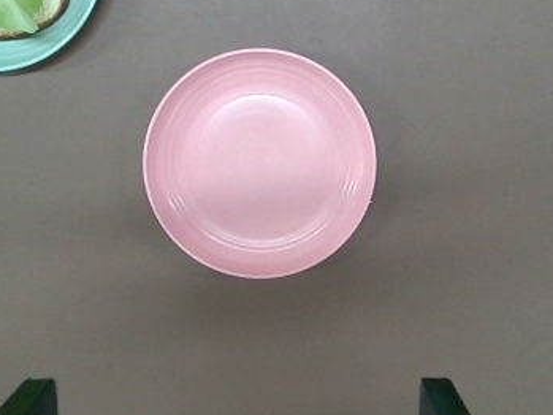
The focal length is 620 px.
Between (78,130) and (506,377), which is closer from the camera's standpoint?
(78,130)

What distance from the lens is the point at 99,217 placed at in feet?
1.824

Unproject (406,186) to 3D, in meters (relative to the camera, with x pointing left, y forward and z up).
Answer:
(-0.116, 0.549, 0.020)

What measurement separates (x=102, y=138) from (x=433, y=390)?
0.453 m

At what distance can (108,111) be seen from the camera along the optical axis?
1.760 ft

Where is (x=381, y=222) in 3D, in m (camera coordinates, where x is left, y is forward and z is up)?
(-0.094, 0.556, -0.013)

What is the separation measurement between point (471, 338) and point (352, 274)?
0.416ft

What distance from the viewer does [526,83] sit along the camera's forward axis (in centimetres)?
52.9

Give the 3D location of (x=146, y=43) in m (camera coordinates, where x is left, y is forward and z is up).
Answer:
(0.113, 0.524, 0.143)

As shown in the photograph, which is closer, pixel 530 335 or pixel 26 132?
pixel 26 132

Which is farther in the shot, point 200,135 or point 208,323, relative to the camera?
point 208,323

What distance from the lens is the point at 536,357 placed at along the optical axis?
0.581 m

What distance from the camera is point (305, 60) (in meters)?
0.504

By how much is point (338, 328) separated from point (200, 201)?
6.80 inches

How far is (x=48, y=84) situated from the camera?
0.531 metres

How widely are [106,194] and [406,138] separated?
271 millimetres

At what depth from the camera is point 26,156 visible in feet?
1.785

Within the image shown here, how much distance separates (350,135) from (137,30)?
0.206 m

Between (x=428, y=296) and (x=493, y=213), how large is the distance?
96mm

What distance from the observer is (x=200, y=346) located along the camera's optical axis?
580mm

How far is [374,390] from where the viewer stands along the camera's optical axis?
23.16 inches
